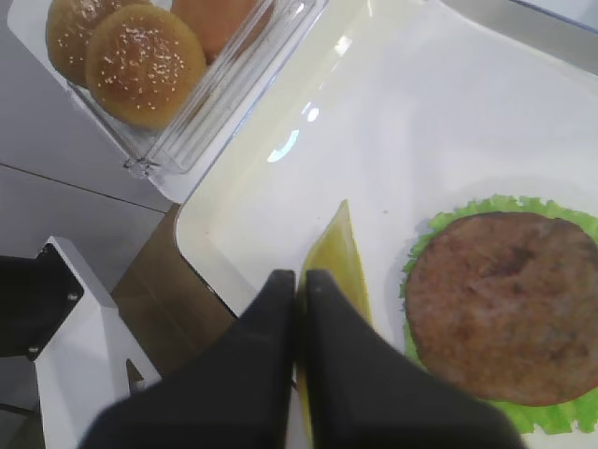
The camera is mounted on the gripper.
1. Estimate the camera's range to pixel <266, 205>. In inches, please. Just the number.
13.1
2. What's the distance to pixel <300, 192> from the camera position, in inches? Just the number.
12.7
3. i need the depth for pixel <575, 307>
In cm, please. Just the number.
19.7
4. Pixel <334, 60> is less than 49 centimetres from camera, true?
yes
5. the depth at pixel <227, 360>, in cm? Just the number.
7.3
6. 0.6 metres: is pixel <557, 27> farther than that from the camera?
no
